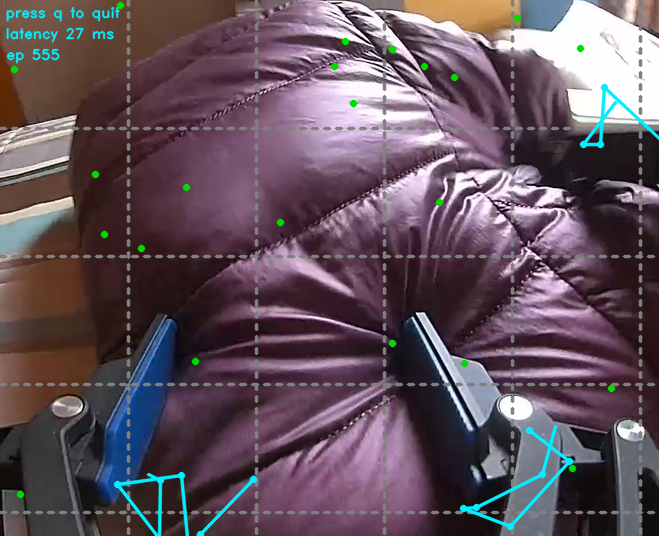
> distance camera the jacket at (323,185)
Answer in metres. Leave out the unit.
0.132
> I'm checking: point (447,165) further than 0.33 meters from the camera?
No
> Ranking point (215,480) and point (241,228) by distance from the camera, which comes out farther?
point (241,228)
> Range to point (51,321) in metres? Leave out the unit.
0.216
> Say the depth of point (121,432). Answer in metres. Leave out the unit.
0.073
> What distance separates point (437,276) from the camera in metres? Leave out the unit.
0.130
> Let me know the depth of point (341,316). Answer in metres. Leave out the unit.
0.115
